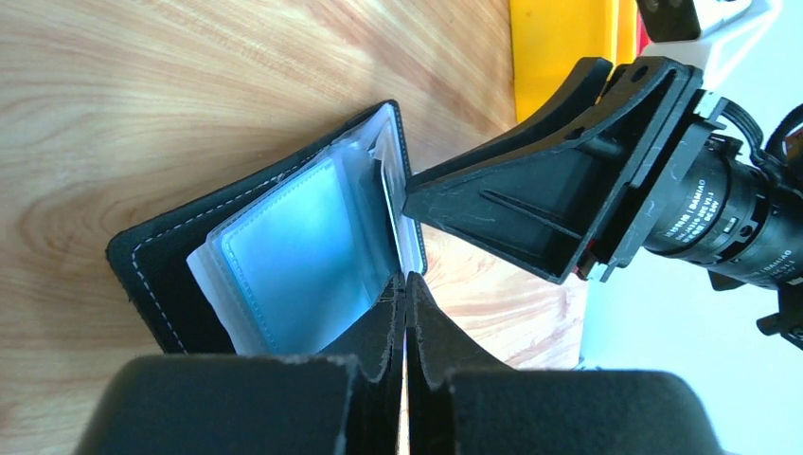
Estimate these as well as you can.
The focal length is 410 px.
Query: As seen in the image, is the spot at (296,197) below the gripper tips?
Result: No.
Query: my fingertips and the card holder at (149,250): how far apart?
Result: 8 cm.
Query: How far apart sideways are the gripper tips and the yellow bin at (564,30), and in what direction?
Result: 12 cm to the right.
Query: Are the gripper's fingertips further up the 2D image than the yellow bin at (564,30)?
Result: No.
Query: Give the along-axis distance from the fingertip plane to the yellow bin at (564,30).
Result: 22 cm.
